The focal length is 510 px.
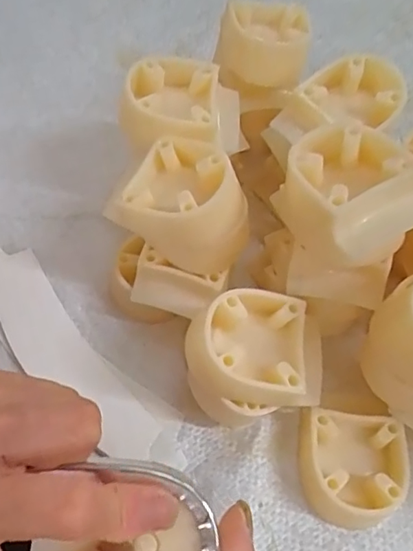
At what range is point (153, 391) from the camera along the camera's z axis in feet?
0.876

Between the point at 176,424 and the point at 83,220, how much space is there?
0.451ft

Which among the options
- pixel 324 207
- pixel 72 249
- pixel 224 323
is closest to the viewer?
pixel 324 207

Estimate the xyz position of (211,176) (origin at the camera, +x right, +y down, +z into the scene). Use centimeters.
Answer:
(0.2, -4.5, 23.3)

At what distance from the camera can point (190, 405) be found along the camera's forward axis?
0.267m

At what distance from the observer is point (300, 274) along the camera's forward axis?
9.98 inches

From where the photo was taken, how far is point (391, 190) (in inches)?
8.40

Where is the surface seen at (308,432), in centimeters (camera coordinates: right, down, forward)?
(5.0, 7.7, 25.3)

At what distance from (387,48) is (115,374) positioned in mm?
326

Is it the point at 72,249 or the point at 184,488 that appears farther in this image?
the point at 72,249

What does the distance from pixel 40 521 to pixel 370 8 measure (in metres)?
0.447

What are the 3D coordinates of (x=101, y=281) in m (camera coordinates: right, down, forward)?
(-0.061, 0.003, 0.292)

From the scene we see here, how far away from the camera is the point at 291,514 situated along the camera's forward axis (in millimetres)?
247

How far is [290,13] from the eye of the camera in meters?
0.298

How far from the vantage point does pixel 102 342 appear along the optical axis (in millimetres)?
278

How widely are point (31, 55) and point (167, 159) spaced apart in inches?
8.00

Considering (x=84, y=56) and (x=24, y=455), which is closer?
(x=24, y=455)

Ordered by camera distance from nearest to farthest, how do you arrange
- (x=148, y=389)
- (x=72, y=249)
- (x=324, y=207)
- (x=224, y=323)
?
(x=324, y=207) < (x=224, y=323) < (x=148, y=389) < (x=72, y=249)

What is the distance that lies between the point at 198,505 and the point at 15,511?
6.1 cm

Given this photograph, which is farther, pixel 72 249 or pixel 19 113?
pixel 19 113

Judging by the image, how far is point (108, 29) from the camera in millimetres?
398

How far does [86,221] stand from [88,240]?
0.046ft

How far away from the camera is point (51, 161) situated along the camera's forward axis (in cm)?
33.2
